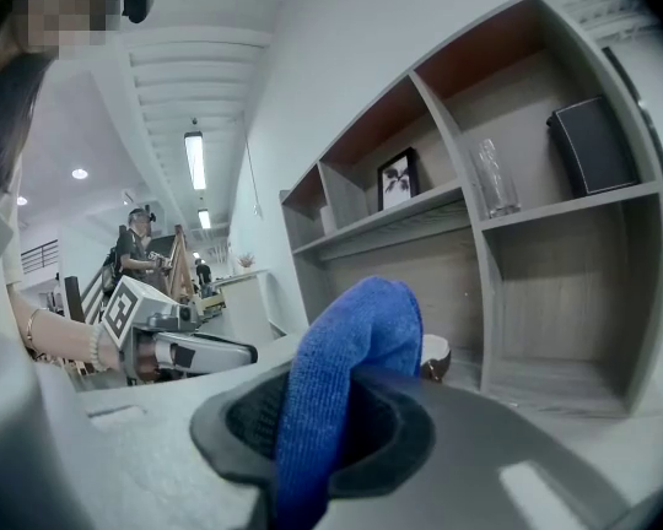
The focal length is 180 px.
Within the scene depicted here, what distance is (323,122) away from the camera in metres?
0.658

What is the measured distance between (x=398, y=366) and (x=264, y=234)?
68.83 inches

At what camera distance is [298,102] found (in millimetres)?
761

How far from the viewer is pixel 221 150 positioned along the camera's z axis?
6.979 feet

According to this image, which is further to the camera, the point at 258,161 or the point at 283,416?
the point at 258,161

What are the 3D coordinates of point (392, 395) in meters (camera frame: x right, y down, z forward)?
(0.025, 0.052, 0.064)

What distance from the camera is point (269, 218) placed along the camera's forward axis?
1.476 metres

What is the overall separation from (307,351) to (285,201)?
724 mm

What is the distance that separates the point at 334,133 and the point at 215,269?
4369mm

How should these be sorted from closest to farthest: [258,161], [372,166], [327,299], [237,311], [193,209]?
[372,166], [327,299], [237,311], [258,161], [193,209]

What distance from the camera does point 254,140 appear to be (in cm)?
146.3

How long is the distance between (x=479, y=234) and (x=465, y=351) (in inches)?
11.98

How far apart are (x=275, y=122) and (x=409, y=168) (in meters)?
1.122

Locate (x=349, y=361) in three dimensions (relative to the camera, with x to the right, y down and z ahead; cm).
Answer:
(0.9, 4.5, 8.1)

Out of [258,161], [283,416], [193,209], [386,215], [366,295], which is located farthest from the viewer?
[193,209]

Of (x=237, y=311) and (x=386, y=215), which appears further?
(x=237, y=311)

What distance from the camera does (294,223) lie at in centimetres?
74.8

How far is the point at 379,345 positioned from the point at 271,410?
66 millimetres

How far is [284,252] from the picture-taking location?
133.3 cm

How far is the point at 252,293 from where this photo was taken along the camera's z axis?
1.318 metres

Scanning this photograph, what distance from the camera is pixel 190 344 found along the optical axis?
14.2cm

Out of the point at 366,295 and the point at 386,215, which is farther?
the point at 386,215

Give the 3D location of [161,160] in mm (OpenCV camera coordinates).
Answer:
(-2301, -1458, 1735)
